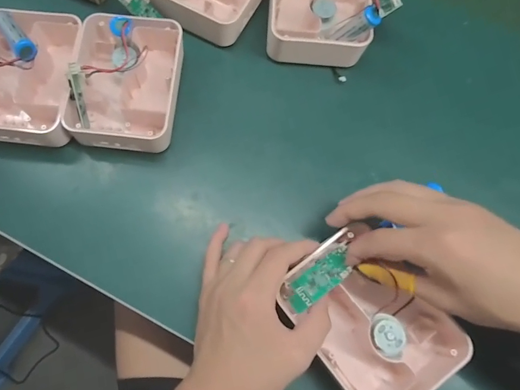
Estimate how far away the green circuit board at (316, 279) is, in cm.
32.5
